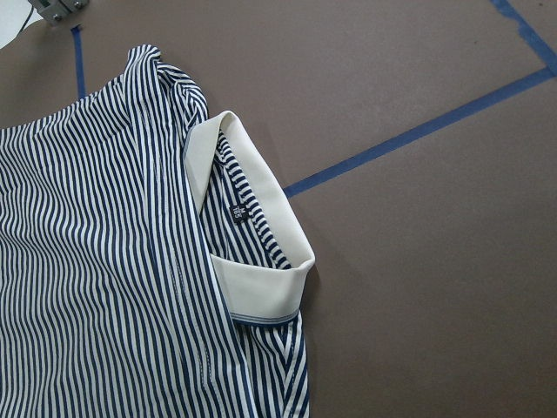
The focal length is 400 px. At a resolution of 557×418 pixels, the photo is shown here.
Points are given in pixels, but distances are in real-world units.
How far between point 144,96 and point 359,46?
0.683 feet

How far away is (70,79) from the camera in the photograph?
478 mm

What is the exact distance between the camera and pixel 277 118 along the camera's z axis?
354 mm

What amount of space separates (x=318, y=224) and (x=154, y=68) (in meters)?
0.235

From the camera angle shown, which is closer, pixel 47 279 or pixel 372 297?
pixel 372 297

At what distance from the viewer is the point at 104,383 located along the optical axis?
30.6 cm

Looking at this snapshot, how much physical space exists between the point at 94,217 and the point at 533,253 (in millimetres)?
355

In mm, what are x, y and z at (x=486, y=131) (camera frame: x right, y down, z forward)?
(147, -55, 286)

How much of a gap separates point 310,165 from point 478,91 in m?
0.137

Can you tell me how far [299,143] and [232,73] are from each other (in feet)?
0.376

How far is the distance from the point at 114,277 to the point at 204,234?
86 millimetres

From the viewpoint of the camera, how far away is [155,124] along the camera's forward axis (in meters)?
0.390

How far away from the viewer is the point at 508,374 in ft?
0.751

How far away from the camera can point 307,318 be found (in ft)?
0.915

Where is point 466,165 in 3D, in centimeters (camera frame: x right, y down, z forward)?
(13.1, -3.0, 28.2)

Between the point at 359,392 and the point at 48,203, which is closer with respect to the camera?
the point at 359,392

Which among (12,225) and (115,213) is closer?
(115,213)

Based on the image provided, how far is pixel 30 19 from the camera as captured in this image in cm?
56.1

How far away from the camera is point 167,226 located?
33.0cm

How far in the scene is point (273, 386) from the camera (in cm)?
26.6

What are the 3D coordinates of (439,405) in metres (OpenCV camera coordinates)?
(0.093, 0.115, 0.234)

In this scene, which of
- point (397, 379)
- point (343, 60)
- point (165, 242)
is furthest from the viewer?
point (343, 60)

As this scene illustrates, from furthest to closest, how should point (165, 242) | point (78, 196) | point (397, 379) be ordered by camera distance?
point (78, 196) → point (165, 242) → point (397, 379)
